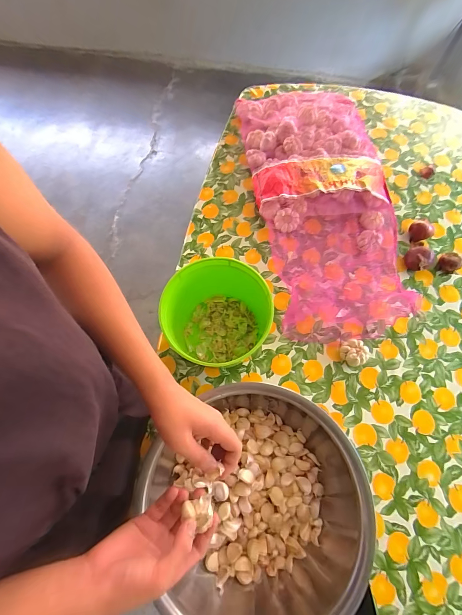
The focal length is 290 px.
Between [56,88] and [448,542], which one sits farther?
[56,88]

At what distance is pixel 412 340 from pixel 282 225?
1.384ft

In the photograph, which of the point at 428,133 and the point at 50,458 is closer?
the point at 50,458

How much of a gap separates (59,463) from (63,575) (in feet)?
0.51

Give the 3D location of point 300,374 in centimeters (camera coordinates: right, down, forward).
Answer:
(15.6, 15.1, 65.3)

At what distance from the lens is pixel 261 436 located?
22.40 inches

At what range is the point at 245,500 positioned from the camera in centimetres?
52.1

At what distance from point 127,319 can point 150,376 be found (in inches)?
3.26

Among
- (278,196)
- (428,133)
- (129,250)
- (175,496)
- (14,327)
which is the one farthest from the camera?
(129,250)

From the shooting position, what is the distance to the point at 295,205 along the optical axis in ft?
2.52

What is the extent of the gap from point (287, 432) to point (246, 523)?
0.17 metres

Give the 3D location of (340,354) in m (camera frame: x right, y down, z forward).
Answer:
(0.247, 0.105, 0.657)

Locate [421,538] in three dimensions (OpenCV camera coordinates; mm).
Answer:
(357, 433, 546)

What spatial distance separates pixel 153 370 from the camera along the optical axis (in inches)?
15.39

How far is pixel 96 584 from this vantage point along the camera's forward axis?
11.85 inches

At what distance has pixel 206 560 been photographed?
0.51 metres

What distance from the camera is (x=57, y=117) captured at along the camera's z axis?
1943 millimetres

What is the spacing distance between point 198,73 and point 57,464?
272.0cm

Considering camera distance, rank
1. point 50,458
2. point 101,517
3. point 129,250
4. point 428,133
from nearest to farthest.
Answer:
point 50,458, point 101,517, point 428,133, point 129,250

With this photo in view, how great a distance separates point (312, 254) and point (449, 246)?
0.36m

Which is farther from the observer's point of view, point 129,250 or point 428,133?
point 129,250

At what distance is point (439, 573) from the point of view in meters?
0.53

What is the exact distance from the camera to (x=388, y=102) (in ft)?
3.14
